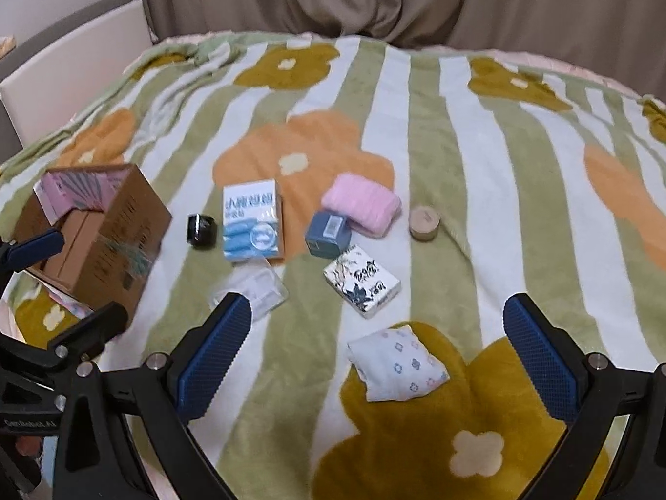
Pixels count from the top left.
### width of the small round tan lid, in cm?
3.3 cm

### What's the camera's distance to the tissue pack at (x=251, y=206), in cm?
31.2 cm

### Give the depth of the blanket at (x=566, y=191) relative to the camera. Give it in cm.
33.1 cm

